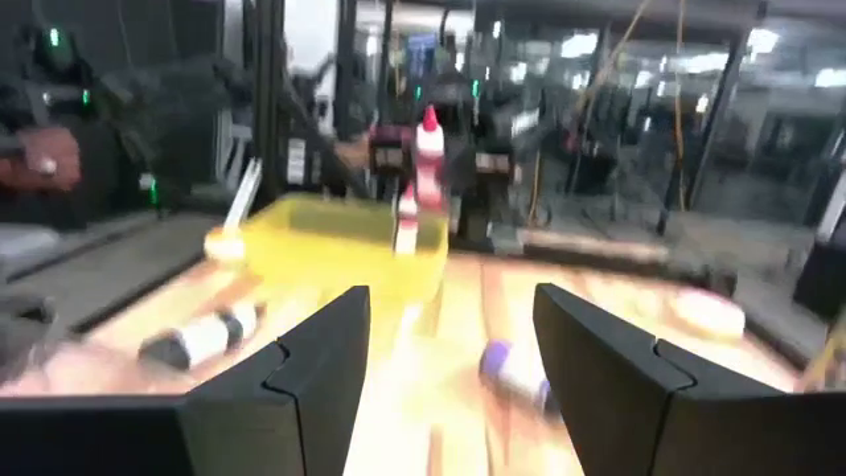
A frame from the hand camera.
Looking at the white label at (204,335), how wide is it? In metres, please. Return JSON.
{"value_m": 0.036}
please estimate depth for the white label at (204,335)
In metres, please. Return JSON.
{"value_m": 0.364}
